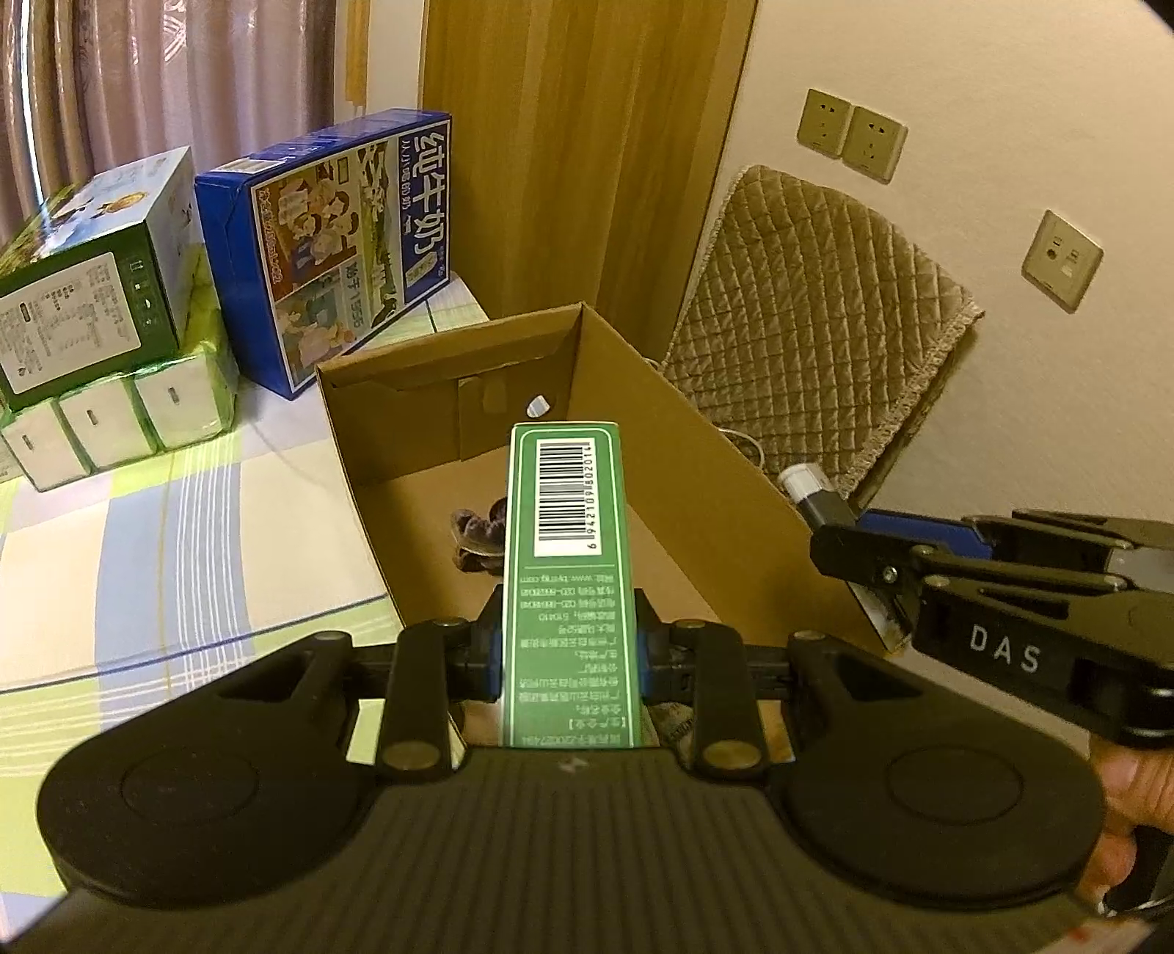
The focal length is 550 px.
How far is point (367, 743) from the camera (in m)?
0.298
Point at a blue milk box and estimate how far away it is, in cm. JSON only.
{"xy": [328, 227], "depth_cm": 44.1}
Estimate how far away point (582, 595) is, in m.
0.121
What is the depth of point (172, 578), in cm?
34.6
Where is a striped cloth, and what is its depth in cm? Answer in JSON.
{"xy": [148, 577], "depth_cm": 34.0}
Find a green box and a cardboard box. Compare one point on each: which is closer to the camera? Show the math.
Green box: pixel (569, 624), depth ≈ 11.7 cm
Cardboard box: pixel (425, 415), depth ≈ 41.3 cm
Depths: 11.7 < 41.3
Answer: green box
